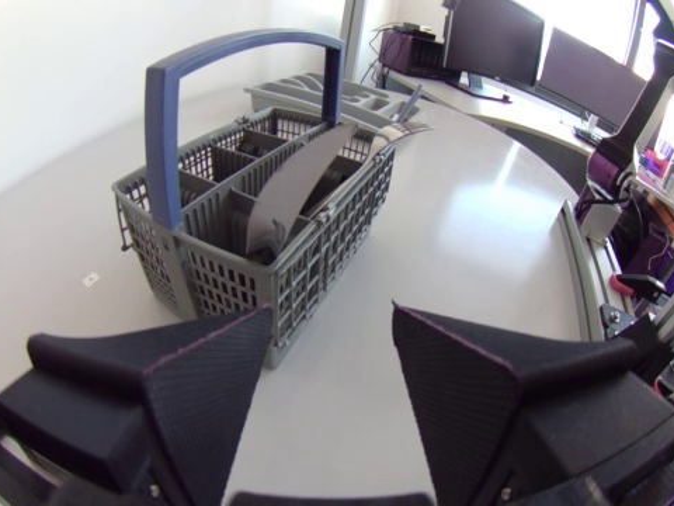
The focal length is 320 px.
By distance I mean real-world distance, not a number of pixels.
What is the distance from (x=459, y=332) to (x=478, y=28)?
1.50 m

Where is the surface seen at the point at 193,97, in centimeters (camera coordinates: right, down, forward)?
(-38.4, -40.8, 71.4)

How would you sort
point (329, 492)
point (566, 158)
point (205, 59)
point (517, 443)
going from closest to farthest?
point (517, 443), point (205, 59), point (329, 492), point (566, 158)

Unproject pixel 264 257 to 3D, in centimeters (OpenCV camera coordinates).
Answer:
(-3.7, 0.3, 15.9)

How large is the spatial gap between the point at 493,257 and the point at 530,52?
60.71 inches

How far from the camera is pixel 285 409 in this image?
0.21 m

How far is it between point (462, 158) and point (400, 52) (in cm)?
95.0

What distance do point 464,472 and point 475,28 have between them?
1.51m

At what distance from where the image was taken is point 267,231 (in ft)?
0.48

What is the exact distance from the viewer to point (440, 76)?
1.33 metres

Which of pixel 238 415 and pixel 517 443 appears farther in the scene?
pixel 238 415

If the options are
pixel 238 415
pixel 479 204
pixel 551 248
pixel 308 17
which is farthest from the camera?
pixel 308 17

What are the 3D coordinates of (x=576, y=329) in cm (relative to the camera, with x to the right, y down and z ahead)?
(28.7, 9.8, 29.6)

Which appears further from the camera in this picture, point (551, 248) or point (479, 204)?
point (479, 204)

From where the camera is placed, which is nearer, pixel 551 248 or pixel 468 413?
pixel 468 413

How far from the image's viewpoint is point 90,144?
478 mm

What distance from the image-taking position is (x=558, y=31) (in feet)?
3.54

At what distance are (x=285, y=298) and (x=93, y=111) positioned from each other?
0.63 metres

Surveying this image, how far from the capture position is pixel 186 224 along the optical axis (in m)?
0.18

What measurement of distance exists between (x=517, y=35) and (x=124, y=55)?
1622 mm

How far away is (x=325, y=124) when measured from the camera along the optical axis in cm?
31.0

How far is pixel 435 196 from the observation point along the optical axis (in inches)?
18.46

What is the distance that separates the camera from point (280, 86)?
65.6 centimetres
